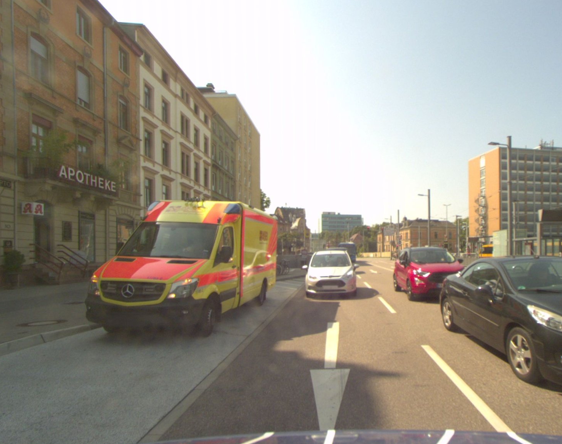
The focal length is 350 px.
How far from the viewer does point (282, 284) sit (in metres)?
17.5

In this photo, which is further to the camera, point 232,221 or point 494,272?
point 232,221

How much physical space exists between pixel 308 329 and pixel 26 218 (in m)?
15.0

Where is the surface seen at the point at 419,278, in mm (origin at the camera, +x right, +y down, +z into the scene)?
(3985, 1579, 9353)

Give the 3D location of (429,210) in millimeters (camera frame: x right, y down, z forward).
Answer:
(18197, -1445, 40433)

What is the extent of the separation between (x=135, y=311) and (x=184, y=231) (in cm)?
203

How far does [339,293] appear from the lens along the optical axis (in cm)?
1129

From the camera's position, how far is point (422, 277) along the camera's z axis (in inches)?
366

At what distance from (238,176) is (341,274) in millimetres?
39969

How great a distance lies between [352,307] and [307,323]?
2.36 m

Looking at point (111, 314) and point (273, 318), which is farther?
point (273, 318)

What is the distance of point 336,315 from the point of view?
887 cm

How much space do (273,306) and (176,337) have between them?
17.3 ft

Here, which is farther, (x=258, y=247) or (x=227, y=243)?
(x=258, y=247)

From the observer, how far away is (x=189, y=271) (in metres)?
6.36

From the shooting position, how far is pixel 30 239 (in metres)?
17.1

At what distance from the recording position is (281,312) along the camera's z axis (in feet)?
32.0

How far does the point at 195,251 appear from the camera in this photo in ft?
26.6

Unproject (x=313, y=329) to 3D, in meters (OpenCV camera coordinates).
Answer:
(0.75, 2.35, 7.44)

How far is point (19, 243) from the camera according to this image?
1654 cm

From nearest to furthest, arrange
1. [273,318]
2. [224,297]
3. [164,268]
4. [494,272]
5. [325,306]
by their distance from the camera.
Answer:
[494,272], [164,268], [224,297], [273,318], [325,306]

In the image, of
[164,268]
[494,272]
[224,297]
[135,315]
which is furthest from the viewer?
[224,297]

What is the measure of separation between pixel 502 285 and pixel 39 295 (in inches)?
606
